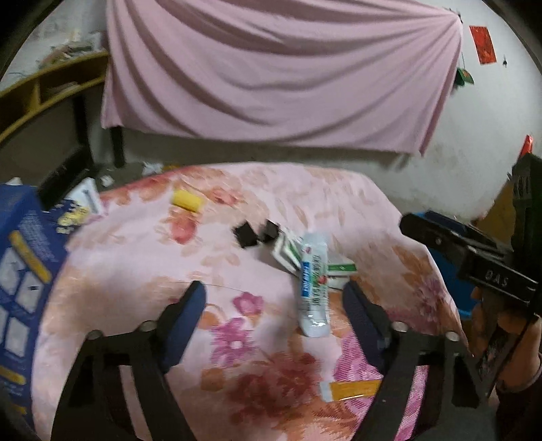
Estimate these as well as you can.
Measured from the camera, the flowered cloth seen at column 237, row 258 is 16.2 centimetres away.
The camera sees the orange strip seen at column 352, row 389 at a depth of 9.1 centimetres.
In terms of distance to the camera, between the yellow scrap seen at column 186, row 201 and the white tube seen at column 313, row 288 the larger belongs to the yellow scrap.
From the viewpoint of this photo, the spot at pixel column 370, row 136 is 93.7 centimetres away.
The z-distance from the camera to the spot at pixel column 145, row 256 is 13.6 centimetres.
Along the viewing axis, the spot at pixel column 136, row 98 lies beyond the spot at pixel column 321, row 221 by 41.7 centimetres.
